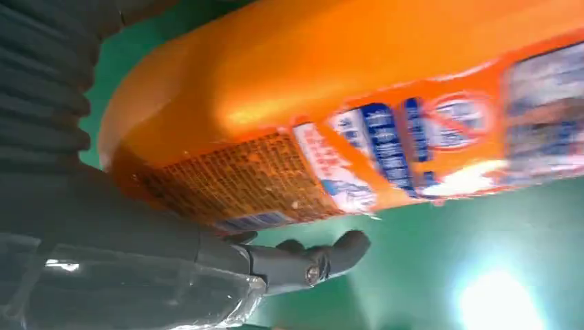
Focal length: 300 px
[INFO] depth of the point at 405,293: 333 mm.
